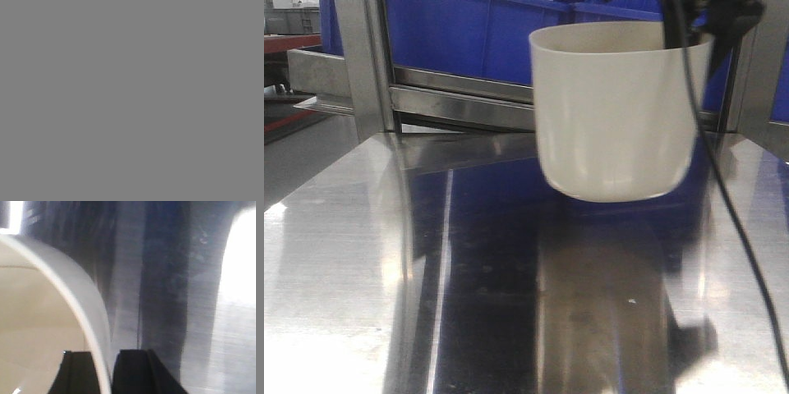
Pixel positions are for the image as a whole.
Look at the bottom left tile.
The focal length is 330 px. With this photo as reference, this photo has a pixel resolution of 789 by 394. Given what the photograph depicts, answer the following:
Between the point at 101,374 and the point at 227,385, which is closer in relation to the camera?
the point at 101,374

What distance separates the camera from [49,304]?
0.583 feet

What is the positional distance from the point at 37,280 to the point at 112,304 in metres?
0.075

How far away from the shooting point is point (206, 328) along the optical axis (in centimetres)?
23.6

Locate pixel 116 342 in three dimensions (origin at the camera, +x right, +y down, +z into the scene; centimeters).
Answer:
(-0.8, 3.2, 23.3)

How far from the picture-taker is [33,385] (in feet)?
0.587

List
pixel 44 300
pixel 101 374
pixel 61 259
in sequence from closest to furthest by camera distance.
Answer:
1. pixel 101 374
2. pixel 61 259
3. pixel 44 300

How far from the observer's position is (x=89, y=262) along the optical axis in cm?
23.4

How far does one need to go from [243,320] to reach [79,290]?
0.176m

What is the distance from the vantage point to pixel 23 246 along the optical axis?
0.289 feet

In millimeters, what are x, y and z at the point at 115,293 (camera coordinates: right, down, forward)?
(-9, -3, 234)

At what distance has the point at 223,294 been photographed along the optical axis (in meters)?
0.238

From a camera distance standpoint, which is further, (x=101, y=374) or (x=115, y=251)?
(x=115, y=251)

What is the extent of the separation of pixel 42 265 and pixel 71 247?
0.155 meters

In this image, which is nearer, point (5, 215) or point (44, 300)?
point (44, 300)

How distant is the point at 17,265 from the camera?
0.162 metres

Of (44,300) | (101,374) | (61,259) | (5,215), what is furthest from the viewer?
(5,215)

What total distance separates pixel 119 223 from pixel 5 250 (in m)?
0.109

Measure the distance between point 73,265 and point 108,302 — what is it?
3.6cm

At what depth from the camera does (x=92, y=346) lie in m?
0.084

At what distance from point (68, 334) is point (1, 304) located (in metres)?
0.040

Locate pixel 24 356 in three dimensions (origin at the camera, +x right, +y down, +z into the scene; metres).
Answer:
(-0.058, 0.033, 0.182)

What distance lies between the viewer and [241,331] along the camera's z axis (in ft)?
0.778
